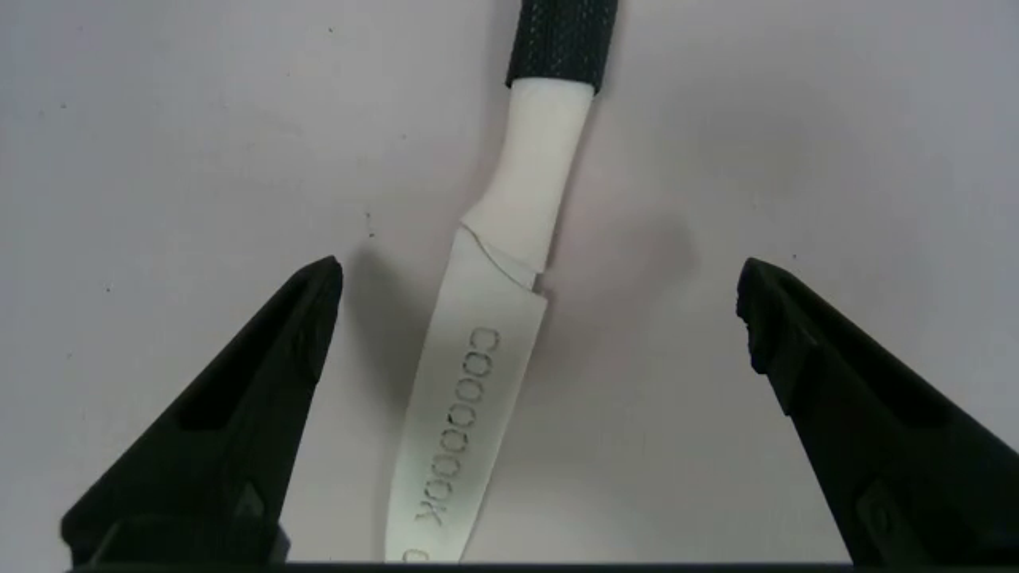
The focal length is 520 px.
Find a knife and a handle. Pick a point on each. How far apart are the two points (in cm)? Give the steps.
Knife: at (489, 307), depth ≈ 13.1 cm
Handle: at (564, 29), depth ≈ 11.8 cm
Gap in the image plane ≈ 6.6 cm
Depth gap = 13.1 - 11.8 = 1.3 cm
Straight-line distance = sqrt(gap in the image plane^2 + depth gap^2) = sqrt(6.6^2 + 1.3^2) = 6.7 cm
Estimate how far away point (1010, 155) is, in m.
0.136
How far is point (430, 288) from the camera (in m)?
0.137
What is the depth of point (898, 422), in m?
0.074
